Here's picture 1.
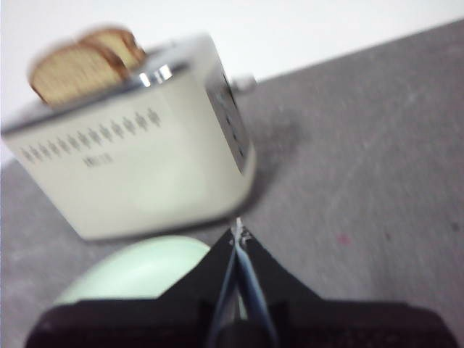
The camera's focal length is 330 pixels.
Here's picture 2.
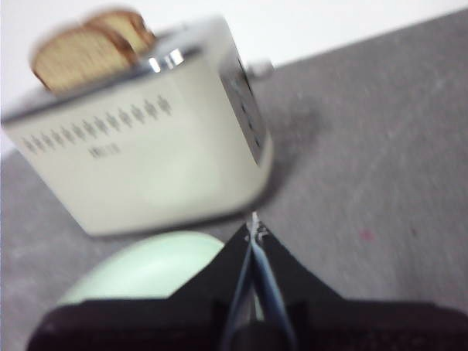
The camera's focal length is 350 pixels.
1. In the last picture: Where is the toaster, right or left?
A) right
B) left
B)
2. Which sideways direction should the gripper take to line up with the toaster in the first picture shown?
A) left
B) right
A)
